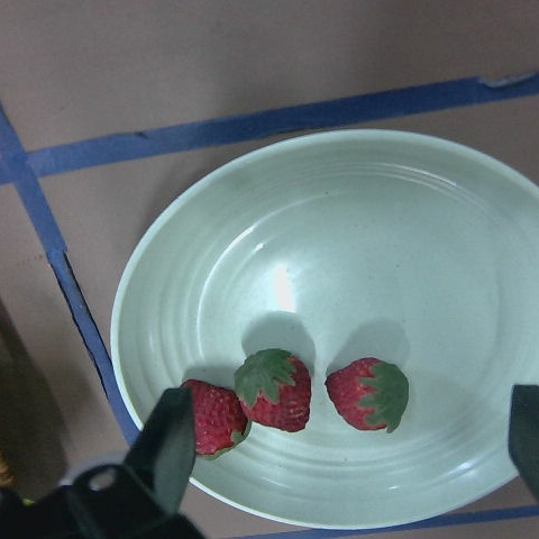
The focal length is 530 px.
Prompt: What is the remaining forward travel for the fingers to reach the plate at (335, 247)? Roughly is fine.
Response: 6 centimeters forward.

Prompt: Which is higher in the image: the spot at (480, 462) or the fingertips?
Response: The fingertips.

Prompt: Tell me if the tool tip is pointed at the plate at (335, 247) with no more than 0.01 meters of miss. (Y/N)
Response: N

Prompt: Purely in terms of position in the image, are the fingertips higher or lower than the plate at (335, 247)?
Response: Lower.

